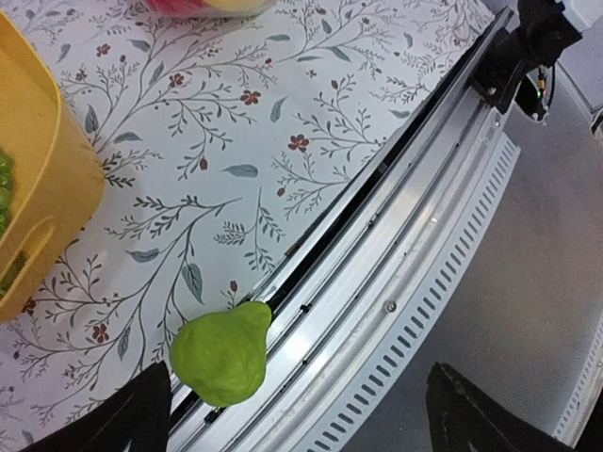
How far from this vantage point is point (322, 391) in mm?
248

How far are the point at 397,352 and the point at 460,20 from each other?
18.48 inches

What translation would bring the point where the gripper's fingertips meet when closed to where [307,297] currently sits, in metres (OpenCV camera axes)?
(0.007, 0.010, 0.167)

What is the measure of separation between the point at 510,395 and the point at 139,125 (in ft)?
1.627

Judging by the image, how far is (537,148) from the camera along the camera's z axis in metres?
0.366

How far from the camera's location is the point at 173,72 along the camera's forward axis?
0.877ft

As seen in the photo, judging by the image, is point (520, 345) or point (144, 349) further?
point (520, 345)

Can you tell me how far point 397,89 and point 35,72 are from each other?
1.124 feet

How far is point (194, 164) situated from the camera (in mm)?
258

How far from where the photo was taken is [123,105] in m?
0.251

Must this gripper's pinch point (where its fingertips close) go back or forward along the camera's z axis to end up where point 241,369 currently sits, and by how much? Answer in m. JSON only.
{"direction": "forward", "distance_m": 0.090}

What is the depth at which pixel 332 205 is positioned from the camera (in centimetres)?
27.9

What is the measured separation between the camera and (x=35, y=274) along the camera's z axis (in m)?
0.181

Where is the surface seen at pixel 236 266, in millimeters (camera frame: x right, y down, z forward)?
(-50, 35, 252)

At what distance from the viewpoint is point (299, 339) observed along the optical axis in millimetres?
252

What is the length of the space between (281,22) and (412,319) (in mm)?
334

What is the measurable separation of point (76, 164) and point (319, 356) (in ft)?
0.762

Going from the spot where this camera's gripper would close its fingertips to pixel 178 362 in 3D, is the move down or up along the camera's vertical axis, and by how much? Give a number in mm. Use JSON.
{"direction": "down", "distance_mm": 37}

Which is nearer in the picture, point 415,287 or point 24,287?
point 24,287

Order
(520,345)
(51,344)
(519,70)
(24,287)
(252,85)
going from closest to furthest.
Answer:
1. (24,287)
2. (51,344)
3. (252,85)
4. (520,345)
5. (519,70)

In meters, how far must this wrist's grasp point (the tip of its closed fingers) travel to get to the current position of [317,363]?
0.172

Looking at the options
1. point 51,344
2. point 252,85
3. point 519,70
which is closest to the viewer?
point 51,344

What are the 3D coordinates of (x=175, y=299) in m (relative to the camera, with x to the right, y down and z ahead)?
(-0.097, 0.062, 0.237)

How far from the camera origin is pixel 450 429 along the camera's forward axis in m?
0.077

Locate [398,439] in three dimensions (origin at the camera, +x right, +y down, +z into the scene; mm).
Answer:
(97, 212, 254)

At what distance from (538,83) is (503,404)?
0.474 meters

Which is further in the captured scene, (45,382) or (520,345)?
(520,345)
